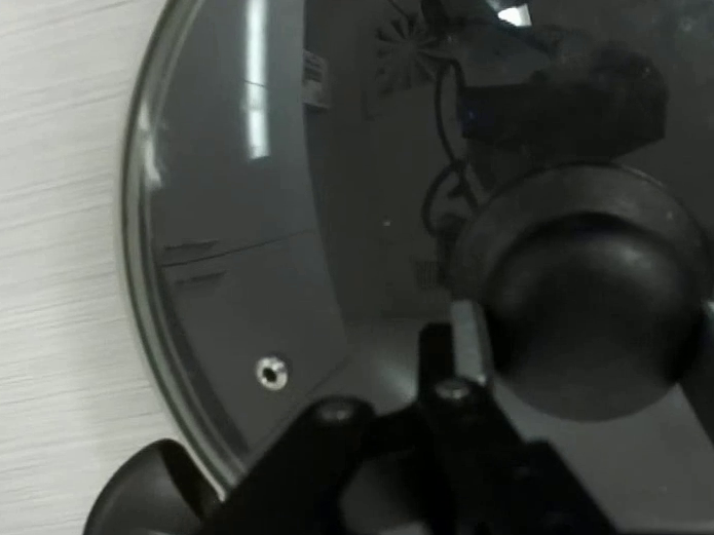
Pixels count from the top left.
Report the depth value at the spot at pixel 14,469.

41.9 cm

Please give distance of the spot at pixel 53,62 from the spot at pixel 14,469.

21.4 cm

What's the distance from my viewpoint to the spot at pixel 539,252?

15.5 cm

